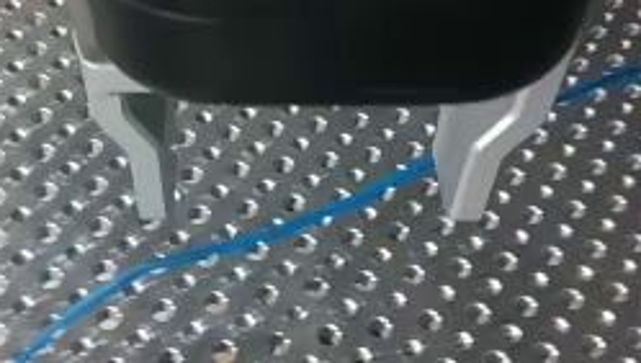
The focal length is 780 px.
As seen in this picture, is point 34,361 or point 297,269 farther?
point 297,269

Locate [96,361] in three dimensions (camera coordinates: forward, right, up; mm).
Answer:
(276, -80, -65)

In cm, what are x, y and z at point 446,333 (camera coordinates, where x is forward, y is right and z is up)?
(30.6, 4.8, -5.8)

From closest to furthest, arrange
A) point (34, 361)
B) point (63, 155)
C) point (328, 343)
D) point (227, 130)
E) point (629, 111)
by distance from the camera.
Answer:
point (34, 361), point (328, 343), point (63, 155), point (227, 130), point (629, 111)

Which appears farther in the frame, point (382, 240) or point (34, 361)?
point (382, 240)

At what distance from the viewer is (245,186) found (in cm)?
32.8

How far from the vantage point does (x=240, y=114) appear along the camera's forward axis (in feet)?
1.150

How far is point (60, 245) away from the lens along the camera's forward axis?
29.8 centimetres

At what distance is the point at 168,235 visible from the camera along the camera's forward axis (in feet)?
1.014

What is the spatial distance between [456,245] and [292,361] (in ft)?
0.285

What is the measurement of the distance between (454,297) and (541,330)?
1.36 inches

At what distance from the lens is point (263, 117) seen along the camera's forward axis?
351 mm

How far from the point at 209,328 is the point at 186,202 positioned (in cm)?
5.6

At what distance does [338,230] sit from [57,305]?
0.115 metres

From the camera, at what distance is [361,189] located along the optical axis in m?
0.337

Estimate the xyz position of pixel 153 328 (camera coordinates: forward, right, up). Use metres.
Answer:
(0.286, -0.062, -0.054)

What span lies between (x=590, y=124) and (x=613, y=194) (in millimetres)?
38

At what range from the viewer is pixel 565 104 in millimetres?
380

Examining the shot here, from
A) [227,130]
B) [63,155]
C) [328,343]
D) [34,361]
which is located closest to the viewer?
[34,361]

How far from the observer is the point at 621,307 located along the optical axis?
326 millimetres

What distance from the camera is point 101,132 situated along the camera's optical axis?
332 millimetres

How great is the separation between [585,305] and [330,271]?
0.335ft

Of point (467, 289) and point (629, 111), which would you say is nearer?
point (467, 289)
